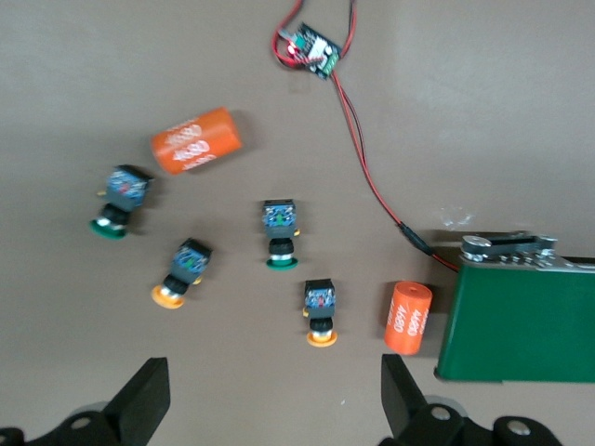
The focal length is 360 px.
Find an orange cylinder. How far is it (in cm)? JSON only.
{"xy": [205, 138], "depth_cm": 35.5}
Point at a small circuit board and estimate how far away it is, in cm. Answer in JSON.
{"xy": [309, 45], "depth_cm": 36.1}
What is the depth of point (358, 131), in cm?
40.0
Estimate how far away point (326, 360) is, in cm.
49.6
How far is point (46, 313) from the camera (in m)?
0.45
